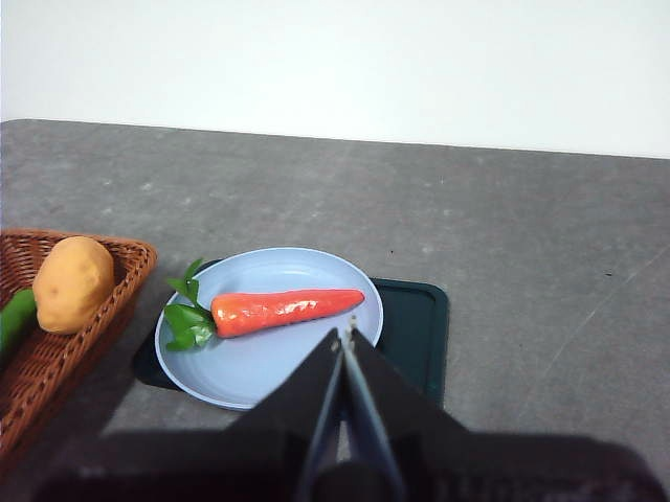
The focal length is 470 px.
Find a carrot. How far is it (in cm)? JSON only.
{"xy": [238, 313], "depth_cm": 41.1}
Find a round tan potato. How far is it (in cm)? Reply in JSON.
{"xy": [73, 281], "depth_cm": 40.9}
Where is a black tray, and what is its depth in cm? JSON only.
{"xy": [412, 342], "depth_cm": 42.9}
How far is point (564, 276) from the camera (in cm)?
49.9
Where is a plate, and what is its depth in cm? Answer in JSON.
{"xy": [228, 373], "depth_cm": 40.2}
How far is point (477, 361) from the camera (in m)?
0.415
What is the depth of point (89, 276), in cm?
41.7
